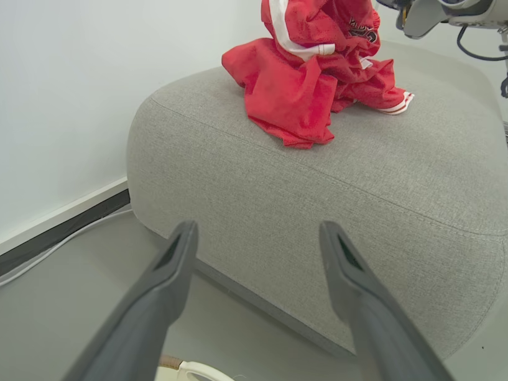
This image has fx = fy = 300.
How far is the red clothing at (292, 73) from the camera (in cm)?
33.6
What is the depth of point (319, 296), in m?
0.364
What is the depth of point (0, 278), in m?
0.482
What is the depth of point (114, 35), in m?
0.484
